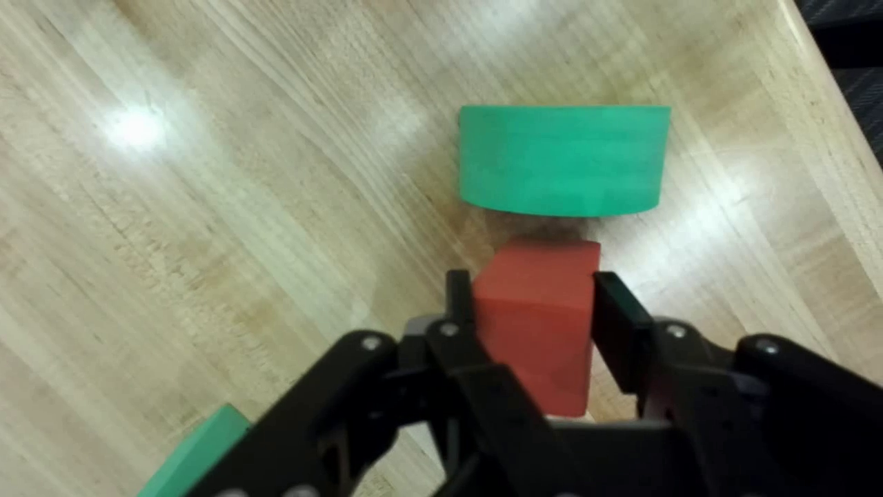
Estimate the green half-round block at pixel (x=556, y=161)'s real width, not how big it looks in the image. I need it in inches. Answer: Just about 1.4 inches.
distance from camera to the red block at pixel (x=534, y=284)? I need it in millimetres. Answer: The depth is 165 millimetres.
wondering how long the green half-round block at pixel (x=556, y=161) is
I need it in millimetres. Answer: Best guess, 75 millimetres.
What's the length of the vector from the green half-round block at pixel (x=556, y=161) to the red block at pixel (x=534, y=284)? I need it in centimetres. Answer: About 4.4 centimetres.
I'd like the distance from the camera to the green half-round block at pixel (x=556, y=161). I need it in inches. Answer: Somewhere near 6.8 inches.
